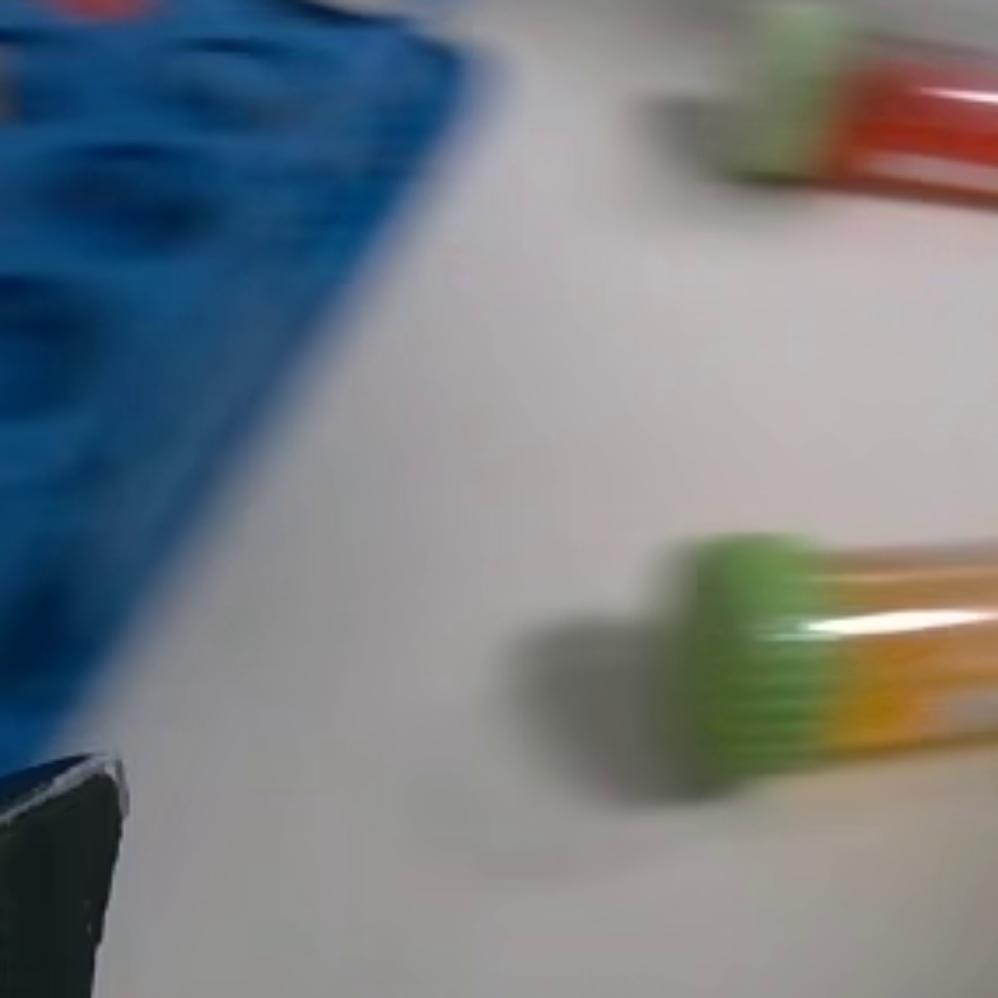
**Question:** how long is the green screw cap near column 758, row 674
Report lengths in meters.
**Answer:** About 0.033 m, I think.

